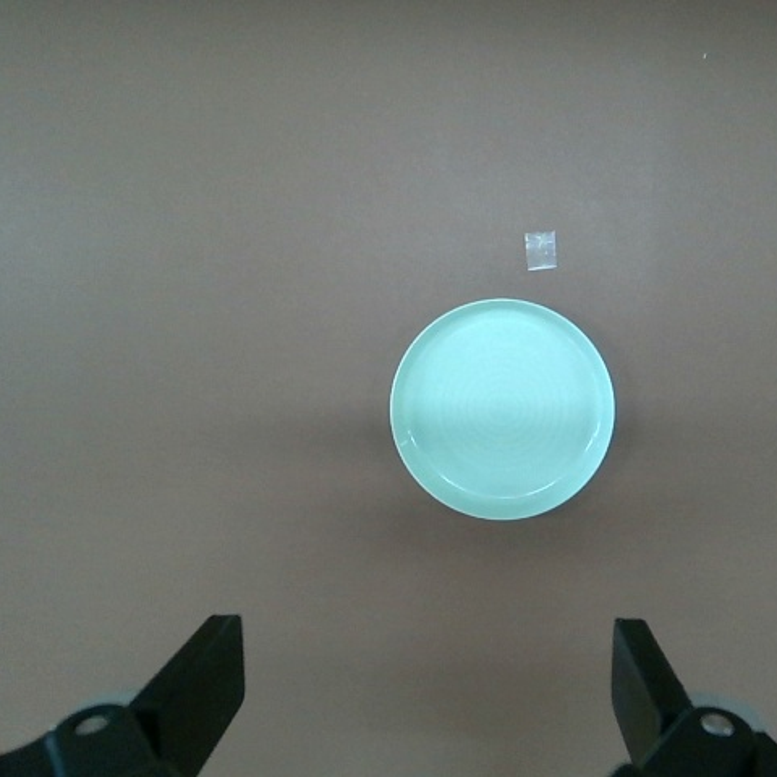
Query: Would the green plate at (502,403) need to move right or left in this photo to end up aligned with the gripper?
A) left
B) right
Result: A) left
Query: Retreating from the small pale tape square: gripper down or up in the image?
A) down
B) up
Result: A) down
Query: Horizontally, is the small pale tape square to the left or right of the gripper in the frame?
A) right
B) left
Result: A) right
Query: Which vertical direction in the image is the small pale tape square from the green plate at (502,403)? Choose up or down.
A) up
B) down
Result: A) up
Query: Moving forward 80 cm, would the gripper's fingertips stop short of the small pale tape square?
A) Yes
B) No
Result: B) No
